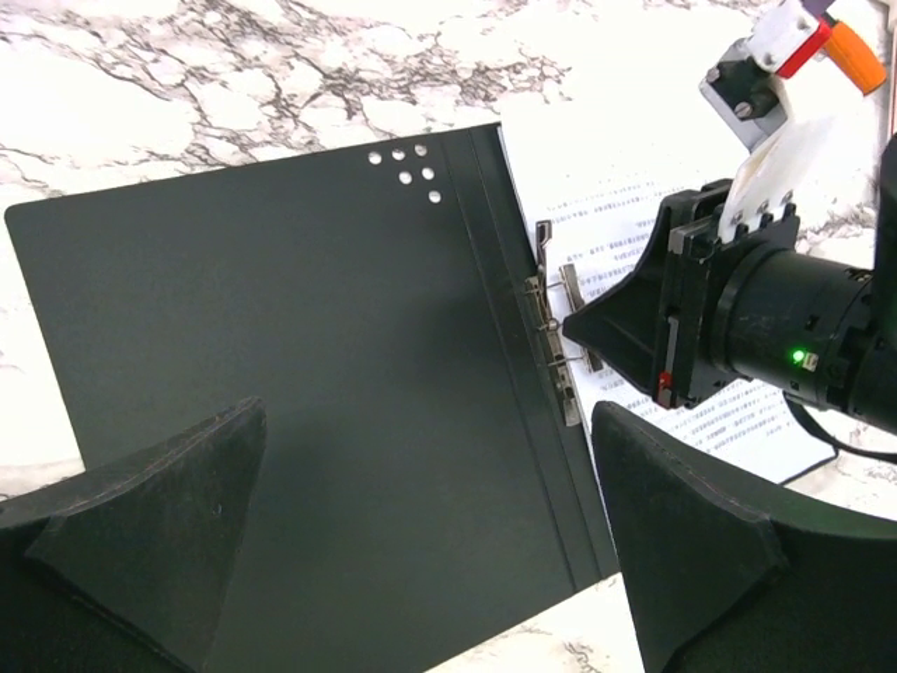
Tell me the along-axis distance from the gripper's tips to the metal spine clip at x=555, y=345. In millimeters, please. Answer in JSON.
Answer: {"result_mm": 147}
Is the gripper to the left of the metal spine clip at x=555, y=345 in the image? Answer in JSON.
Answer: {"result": true}
